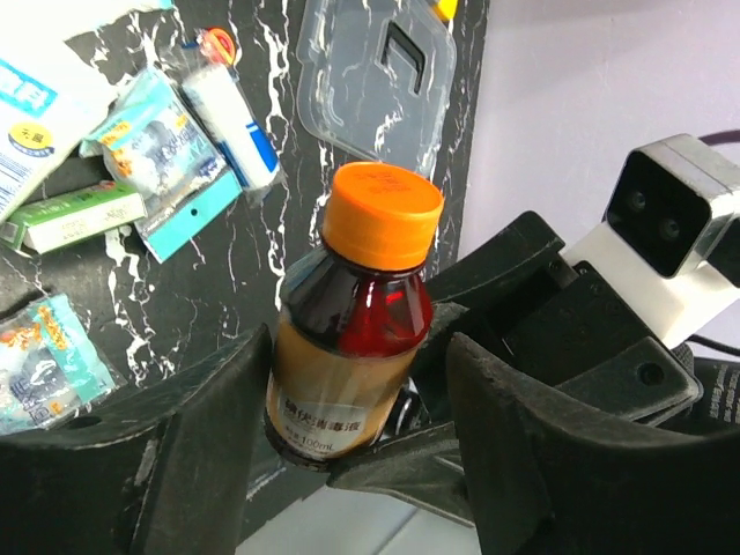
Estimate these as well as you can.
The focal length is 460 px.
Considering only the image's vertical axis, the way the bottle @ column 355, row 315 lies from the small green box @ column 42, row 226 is down.
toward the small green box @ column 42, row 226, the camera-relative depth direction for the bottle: farther
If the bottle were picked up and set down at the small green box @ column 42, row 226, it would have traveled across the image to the left.
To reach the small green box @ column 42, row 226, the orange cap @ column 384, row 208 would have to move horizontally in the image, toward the left.
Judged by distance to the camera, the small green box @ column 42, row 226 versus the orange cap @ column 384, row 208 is farther.
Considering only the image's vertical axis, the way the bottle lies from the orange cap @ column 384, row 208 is down.
